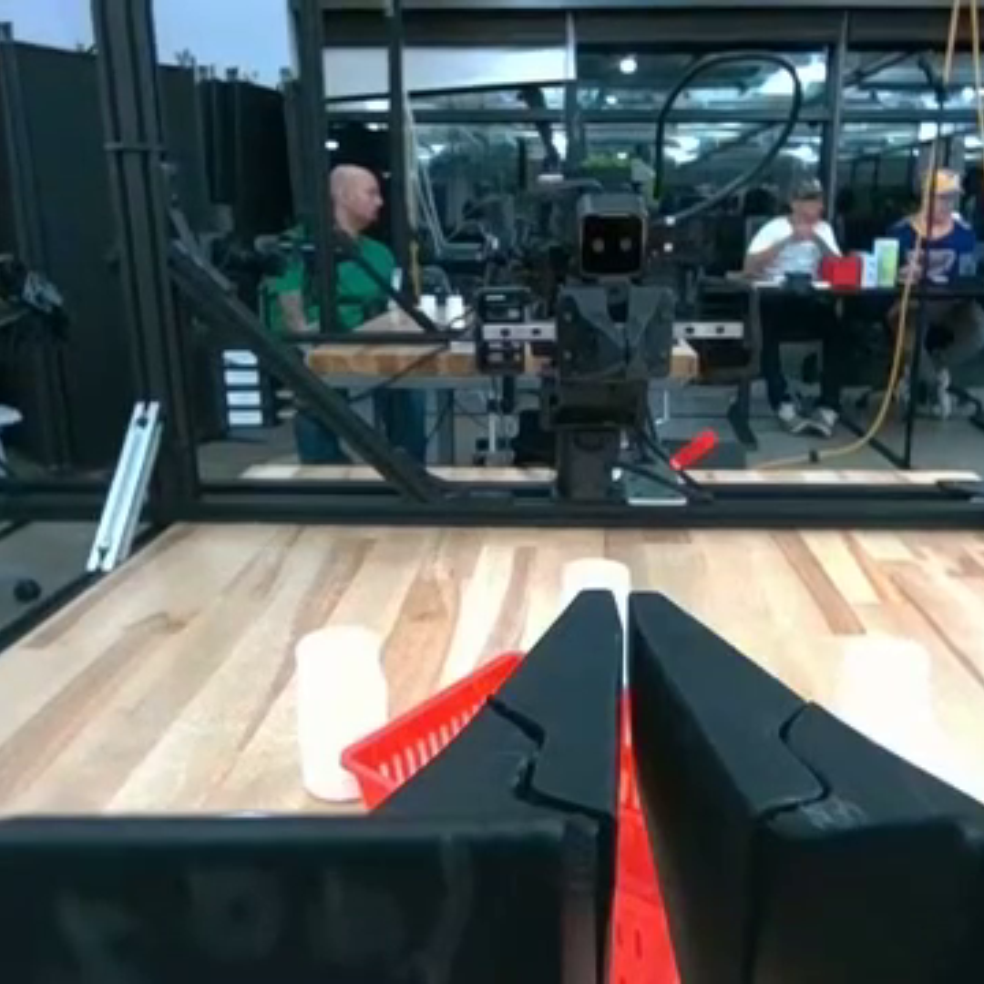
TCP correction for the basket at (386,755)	7.9cm left / 17.1cm down
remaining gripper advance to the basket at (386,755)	19.9cm
